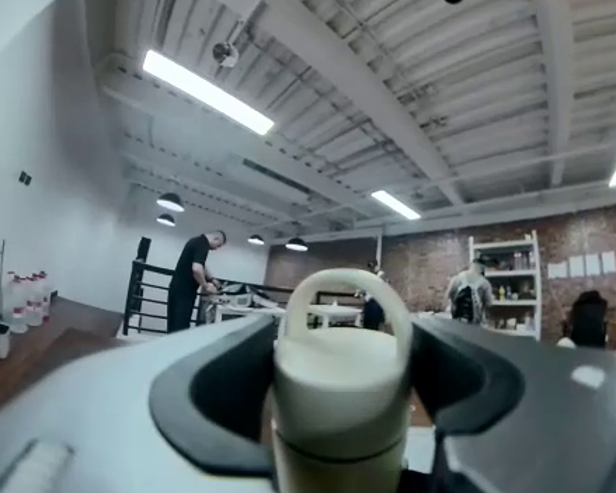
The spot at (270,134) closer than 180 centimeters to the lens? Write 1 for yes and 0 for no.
0

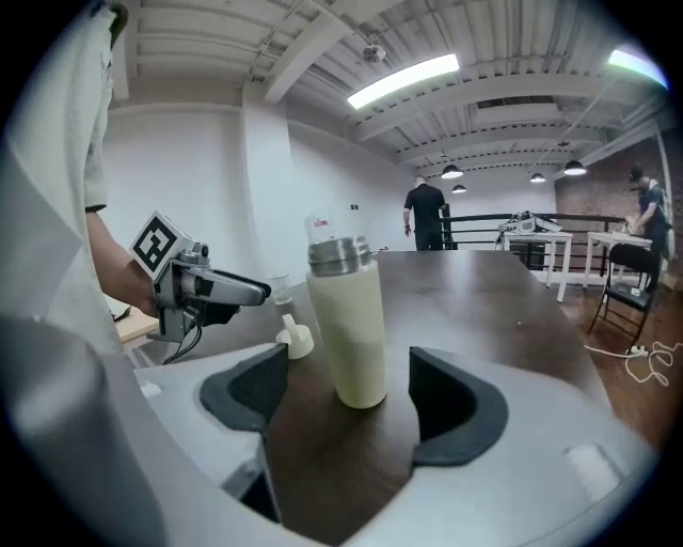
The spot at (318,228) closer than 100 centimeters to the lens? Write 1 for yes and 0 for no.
0

